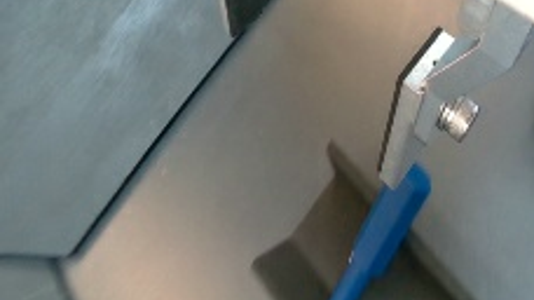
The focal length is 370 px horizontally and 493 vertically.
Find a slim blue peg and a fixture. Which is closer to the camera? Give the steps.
Slim blue peg: at (382, 244), depth: about 21.2 cm
Fixture: at (319, 291), depth: about 26.3 cm
Depths: 21.2 < 26.3
Answer: slim blue peg
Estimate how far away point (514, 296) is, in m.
0.24
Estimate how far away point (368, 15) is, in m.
0.33
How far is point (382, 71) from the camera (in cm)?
31.0
